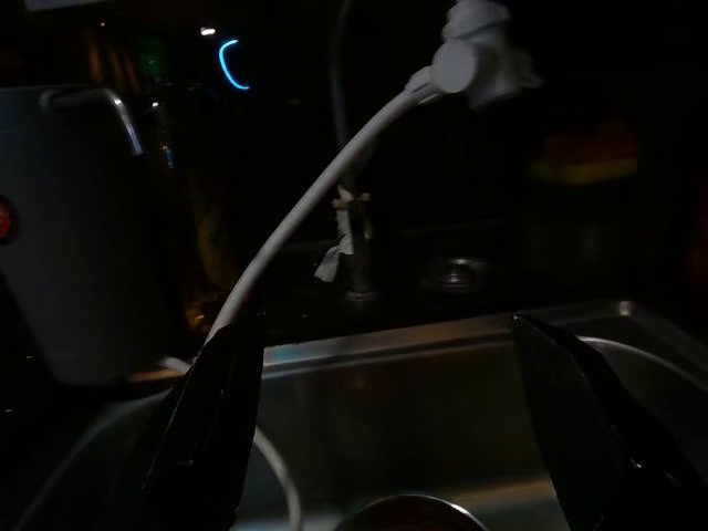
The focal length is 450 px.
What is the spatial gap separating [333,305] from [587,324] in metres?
0.25

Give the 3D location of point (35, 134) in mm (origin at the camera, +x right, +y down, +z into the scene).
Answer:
(-221, -85, 306)

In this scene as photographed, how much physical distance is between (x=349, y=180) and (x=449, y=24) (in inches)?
7.06

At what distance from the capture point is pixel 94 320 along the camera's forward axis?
0.36 metres

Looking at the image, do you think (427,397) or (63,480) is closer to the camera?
(63,480)

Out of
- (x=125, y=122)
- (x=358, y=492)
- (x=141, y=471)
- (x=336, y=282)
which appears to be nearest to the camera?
(x=141, y=471)

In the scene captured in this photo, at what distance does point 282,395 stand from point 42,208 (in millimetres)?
244

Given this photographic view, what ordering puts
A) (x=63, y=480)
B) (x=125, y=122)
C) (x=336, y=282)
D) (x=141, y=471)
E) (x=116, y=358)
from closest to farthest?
(x=141, y=471), (x=125, y=122), (x=63, y=480), (x=116, y=358), (x=336, y=282)

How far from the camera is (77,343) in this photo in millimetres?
364

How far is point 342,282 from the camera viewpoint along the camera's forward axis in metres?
0.48

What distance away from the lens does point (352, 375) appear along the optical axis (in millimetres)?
410

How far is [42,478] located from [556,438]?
0.38 meters

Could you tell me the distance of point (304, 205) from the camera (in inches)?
12.72

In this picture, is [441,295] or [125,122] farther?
[441,295]

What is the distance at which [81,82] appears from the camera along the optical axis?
0.39m

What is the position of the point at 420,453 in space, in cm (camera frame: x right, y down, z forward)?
(6.4, 19.1, 43.2)

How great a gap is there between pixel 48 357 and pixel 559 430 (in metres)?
0.42

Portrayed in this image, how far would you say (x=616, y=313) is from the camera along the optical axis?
432 millimetres

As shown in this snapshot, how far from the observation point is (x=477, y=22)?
10.67 inches

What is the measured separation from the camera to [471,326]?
0.43 metres

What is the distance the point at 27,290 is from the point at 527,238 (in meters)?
0.47

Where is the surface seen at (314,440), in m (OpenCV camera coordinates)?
(-0.039, 0.173, 0.418)

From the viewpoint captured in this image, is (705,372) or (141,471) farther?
(705,372)
